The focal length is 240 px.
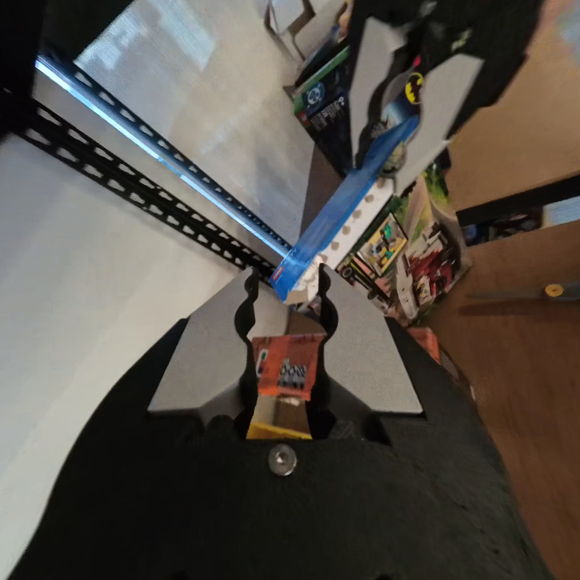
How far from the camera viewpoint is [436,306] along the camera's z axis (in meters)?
0.419

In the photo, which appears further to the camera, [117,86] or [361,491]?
[117,86]

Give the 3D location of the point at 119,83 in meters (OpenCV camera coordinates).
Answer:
(-0.285, -0.344, 0.405)

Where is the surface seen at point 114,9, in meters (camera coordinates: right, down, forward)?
(-0.296, -0.475, 0.412)

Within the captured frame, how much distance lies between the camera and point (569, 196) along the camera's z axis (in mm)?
404

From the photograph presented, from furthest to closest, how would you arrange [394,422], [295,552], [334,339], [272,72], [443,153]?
1. [272,72]
2. [443,153]
3. [334,339]
4. [394,422]
5. [295,552]

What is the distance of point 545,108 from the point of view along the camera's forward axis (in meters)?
0.436

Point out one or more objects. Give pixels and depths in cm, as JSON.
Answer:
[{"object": "flat blue toy box", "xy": [317, 238], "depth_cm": 26.2}, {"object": "colourful box", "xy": [408, 251], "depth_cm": 30.0}, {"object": "black perforated shelf rail", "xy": [141, 188], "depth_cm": 38.7}, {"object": "orange box", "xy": [285, 367], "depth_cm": 24.1}]

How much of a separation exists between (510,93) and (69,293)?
0.852 meters

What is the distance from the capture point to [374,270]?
0.285 metres

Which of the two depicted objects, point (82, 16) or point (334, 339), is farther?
point (82, 16)

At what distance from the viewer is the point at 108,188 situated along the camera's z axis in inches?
14.01

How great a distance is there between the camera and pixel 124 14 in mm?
430

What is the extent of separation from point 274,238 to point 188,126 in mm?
296

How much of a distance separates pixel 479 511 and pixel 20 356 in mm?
409

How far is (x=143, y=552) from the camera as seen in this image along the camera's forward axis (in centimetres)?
3.9

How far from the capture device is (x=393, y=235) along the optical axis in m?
0.272

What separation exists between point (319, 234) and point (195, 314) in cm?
19.4
